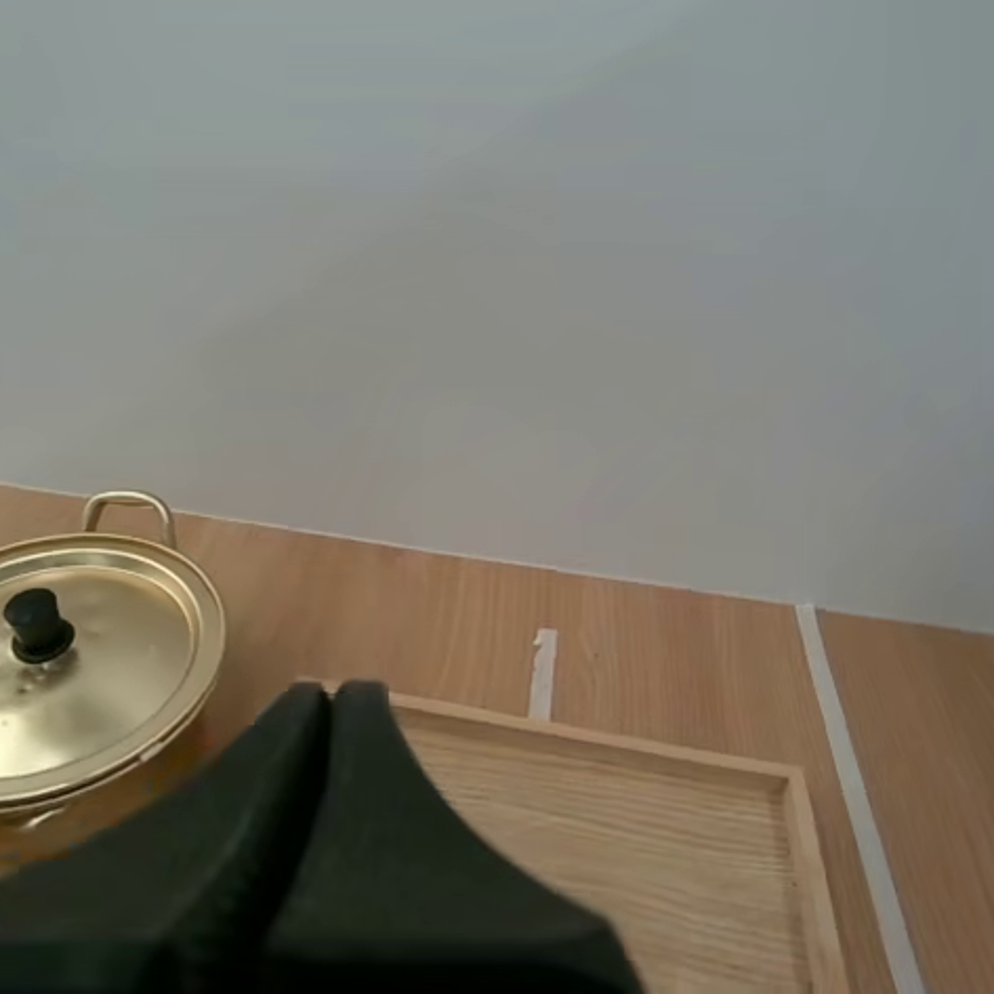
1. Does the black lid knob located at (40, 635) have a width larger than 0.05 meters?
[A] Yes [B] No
B
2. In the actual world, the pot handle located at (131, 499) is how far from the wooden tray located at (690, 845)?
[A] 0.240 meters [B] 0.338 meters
B
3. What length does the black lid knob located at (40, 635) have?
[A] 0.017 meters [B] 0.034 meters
B
